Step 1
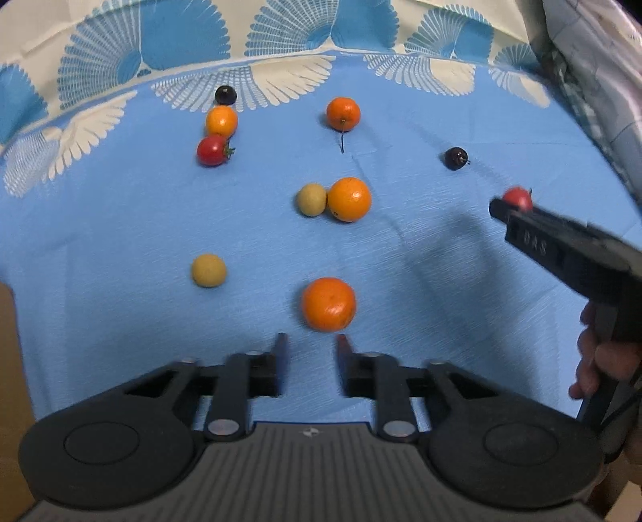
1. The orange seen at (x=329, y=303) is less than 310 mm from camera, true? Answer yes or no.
yes
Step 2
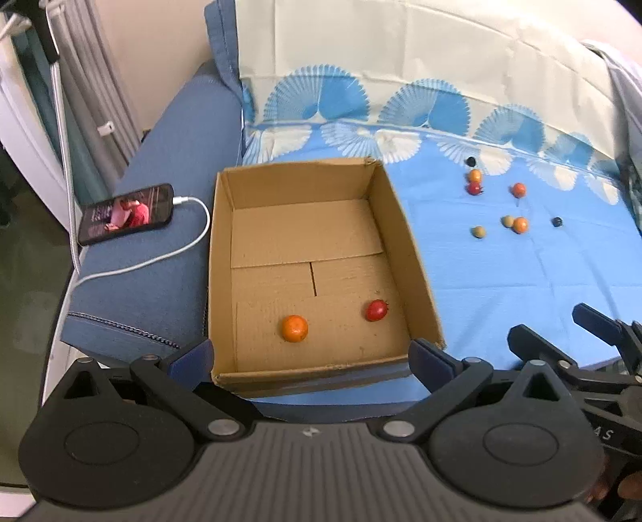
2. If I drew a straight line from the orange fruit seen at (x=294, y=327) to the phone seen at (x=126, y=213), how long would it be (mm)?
295
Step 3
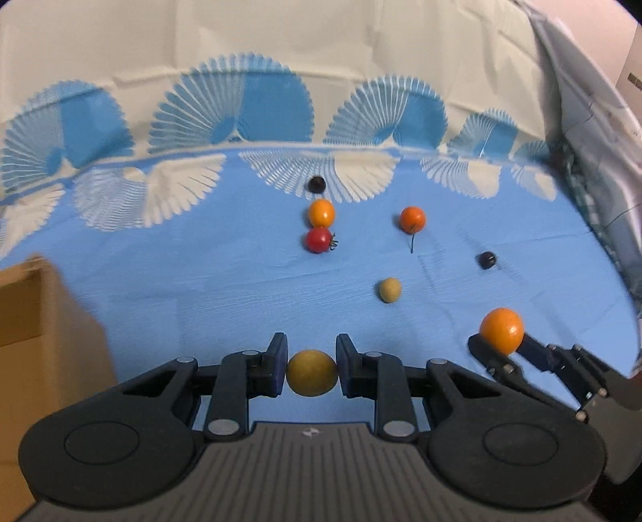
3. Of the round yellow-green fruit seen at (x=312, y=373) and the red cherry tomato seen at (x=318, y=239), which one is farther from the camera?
red cherry tomato
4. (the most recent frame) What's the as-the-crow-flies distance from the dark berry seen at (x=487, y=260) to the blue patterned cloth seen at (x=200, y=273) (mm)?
400
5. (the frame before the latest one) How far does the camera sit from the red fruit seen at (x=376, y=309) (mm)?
432
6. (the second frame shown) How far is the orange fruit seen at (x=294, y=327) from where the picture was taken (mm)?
408
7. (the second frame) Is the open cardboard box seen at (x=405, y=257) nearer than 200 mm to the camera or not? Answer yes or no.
no
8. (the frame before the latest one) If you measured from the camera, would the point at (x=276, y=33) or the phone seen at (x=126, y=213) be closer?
phone seen at (x=126, y=213)
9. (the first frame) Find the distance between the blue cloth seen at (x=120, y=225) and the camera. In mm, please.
235
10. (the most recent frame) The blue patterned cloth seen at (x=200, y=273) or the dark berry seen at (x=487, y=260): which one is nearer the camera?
blue patterned cloth
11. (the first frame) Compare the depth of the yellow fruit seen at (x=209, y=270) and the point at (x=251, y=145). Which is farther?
point at (x=251, y=145)
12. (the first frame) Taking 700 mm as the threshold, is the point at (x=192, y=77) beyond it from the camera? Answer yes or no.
no
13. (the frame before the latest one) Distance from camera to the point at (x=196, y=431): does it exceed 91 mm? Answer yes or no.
no
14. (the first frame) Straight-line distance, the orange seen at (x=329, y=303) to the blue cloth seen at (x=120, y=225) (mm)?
204
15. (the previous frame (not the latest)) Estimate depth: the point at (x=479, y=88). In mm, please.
604
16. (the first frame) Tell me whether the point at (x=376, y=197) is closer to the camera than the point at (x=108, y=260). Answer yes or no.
no
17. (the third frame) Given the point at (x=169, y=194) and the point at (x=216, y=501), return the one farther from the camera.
point at (x=169, y=194)
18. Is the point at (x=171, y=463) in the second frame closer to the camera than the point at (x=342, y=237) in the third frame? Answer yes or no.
yes
